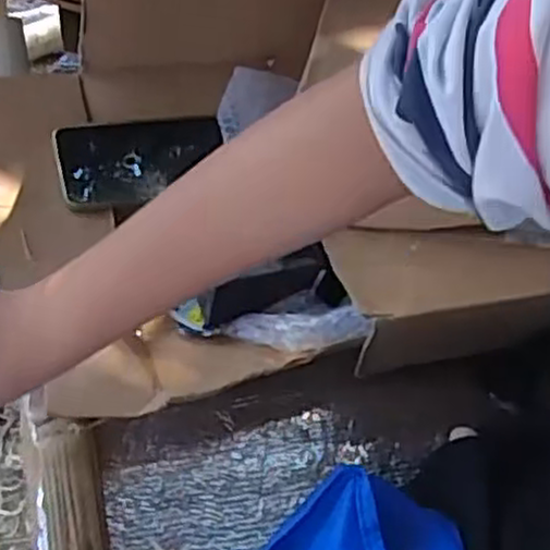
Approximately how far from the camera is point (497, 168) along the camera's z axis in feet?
1.053

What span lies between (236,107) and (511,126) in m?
0.385

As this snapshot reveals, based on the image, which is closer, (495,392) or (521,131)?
(521,131)

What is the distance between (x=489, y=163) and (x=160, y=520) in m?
0.317

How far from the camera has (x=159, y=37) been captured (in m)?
0.681

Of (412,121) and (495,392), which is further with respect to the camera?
(495,392)

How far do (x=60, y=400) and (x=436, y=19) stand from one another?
1.059ft

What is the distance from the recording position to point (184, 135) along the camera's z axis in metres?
0.656

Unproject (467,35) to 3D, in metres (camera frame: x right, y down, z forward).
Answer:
(0.074, -0.094, 0.322)

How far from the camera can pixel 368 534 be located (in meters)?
0.385

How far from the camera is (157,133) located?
2.128ft

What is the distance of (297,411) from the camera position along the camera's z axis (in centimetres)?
57.0

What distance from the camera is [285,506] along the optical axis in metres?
0.532

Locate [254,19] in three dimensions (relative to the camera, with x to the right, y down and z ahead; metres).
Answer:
(-0.019, -0.230, 0.709)

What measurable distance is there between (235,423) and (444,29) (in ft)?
1.053

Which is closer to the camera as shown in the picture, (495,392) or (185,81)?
(495,392)

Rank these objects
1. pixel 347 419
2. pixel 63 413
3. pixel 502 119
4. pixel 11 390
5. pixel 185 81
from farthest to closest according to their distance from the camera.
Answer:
pixel 185 81 → pixel 347 419 → pixel 63 413 → pixel 11 390 → pixel 502 119

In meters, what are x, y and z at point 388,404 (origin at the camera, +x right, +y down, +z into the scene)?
(0.077, 0.090, 0.585)

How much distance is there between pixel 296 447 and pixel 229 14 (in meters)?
0.378

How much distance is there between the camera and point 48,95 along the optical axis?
63.9 cm

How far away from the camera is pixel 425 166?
35.5cm

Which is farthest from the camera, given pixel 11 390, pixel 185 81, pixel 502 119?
pixel 185 81

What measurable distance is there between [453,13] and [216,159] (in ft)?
0.428
